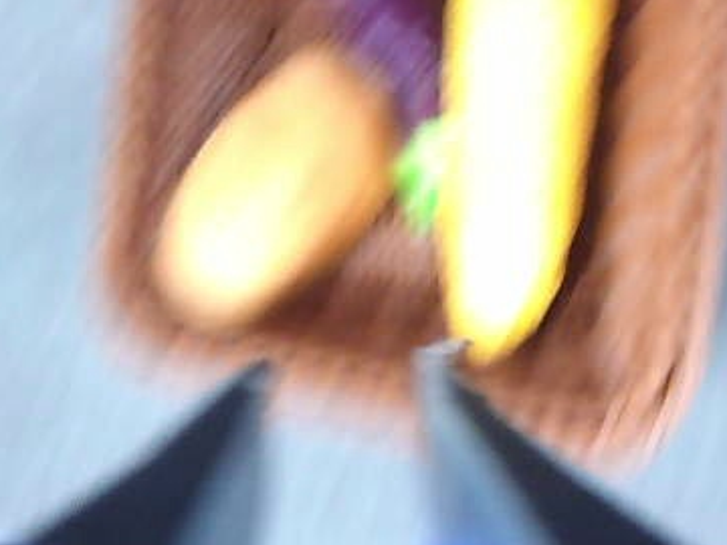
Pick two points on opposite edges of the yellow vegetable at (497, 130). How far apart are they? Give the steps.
Real span ≈ 4.5 cm
Opposite edges: (444, 122), (588, 145)
Span in the image = √((588 − 444)² + (145 − 122)²) = 146 px
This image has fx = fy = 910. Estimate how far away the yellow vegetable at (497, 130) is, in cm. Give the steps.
Depth = focal length × real span ÷ span in the image = 910 × 4.5 ÷ 146 = 28.0 cm
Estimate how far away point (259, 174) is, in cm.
28.0
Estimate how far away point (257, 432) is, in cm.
10.5
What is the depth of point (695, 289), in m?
0.247
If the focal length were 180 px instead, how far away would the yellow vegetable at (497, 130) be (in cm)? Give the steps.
Depth = focal length × real span ÷ span in the image = 180 × 4.5 ÷ 146 = 5.5 cm
